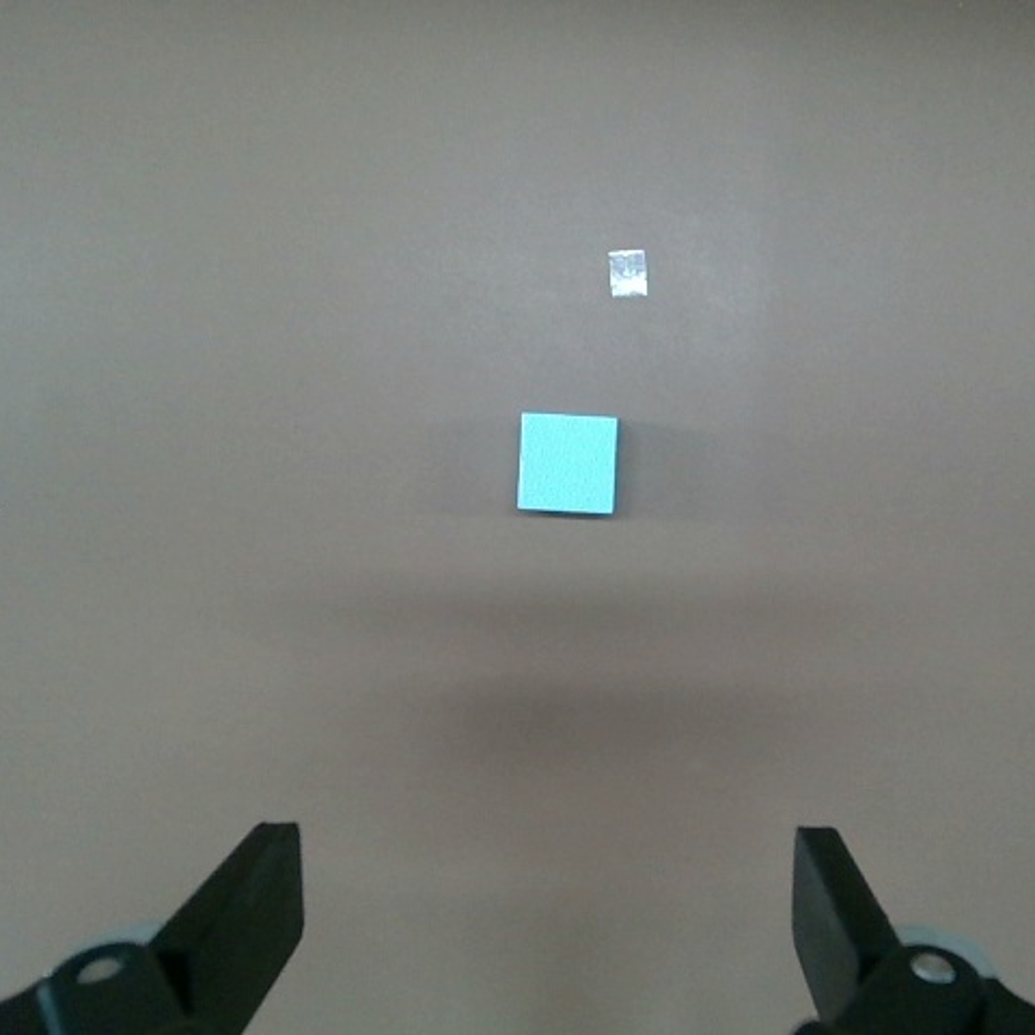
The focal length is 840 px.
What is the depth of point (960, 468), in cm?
57.5
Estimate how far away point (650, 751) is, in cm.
60.8
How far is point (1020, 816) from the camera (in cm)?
61.1
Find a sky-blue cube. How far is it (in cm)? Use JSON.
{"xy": [566, 451], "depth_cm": 52.3}
